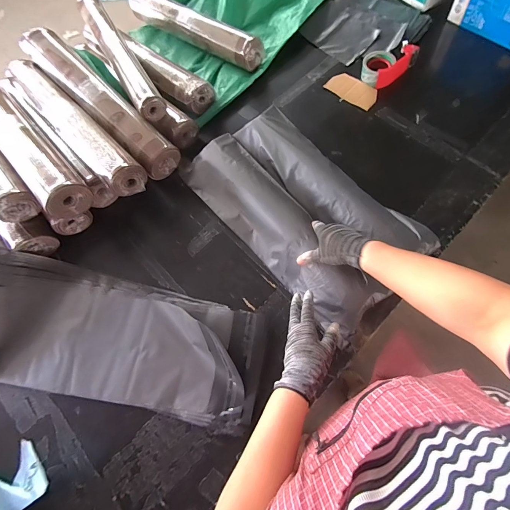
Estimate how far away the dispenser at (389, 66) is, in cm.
87.3
